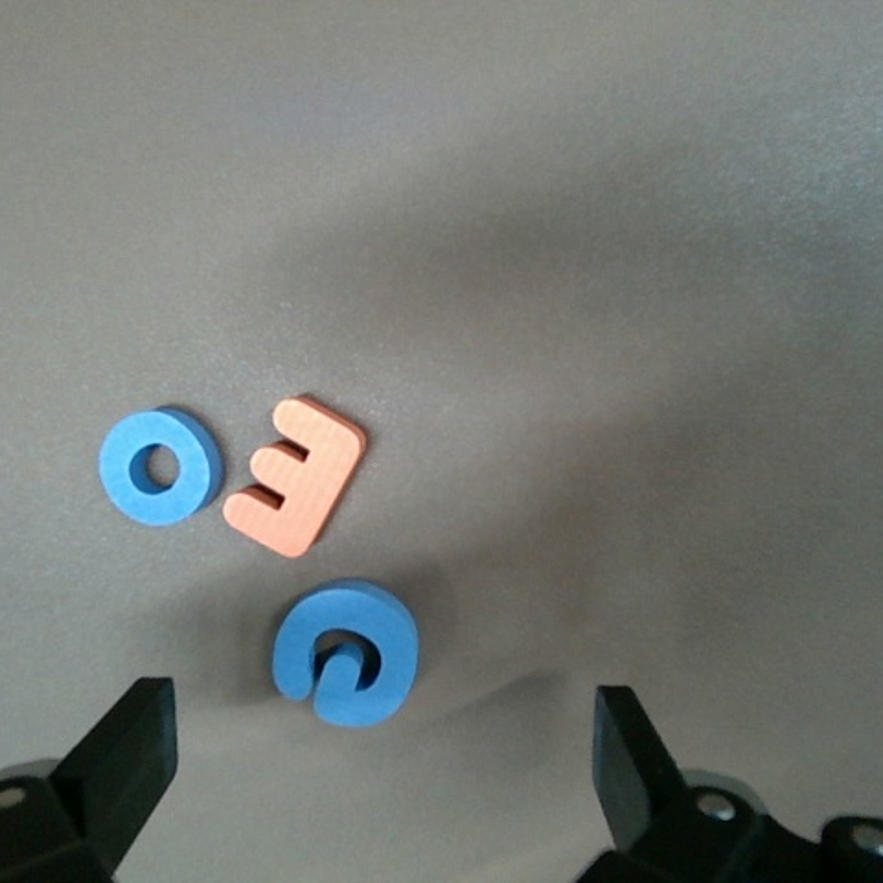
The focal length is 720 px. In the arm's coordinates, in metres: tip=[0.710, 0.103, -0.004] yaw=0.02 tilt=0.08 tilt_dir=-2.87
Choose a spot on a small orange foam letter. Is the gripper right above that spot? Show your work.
Small orange foam letter: pixel (300, 473)
Going straight down, the gripper lands at: (386, 718)
Offset right in the image ≈ -0.016 m
Offset up in the image ≈ 0.058 m
Image right, in the arm's axes = (cos(yaw), sin(yaw)) = (cos(0.02), sin(0.02)) = (1.000, 0.020)
Image up, in the arm's axes = (-sin(yaw), cos(yaw)) = (-0.020, 1.000)
Move = offset right × image right + offset up × image up = -0.016 × (1.000, 0.020) + 0.058 × (-0.020, 1.000) = (-0.017, 0.058) m
New position = tip + move = (0.710, 0.103) + (-0.017, 0.058) = (0.693, 0.161) m
Length of the move = √((-0.017)² + 0.058²) = 0.060 m
Lined up (within 0.02 m)? 0.060 ≥ 0.02, so no
